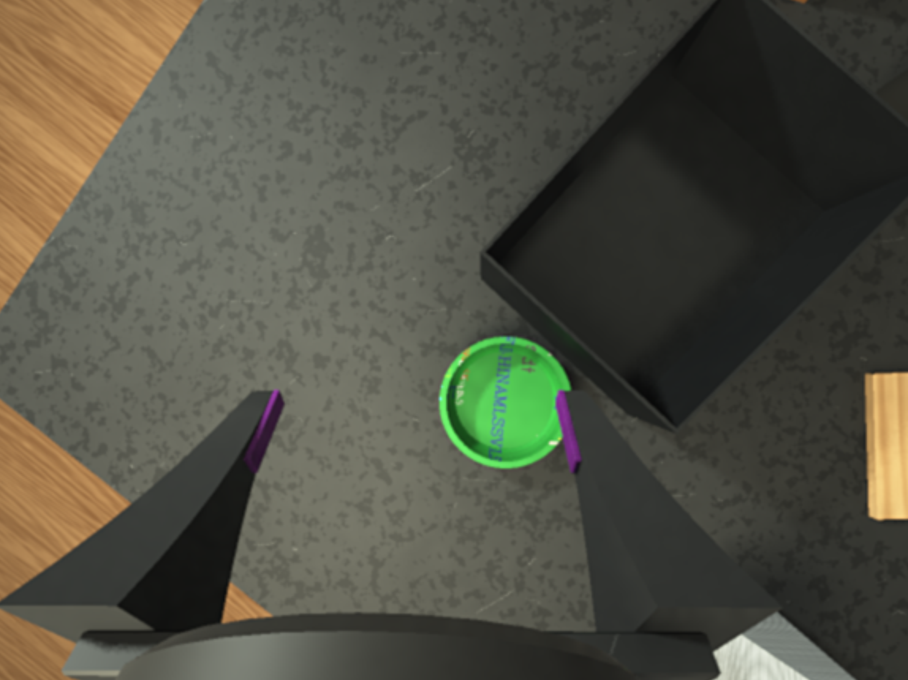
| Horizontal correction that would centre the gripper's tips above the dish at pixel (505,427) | 0.03m |
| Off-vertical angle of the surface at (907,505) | 90° |
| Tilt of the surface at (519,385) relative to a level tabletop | 0° |
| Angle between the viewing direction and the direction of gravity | 5° |
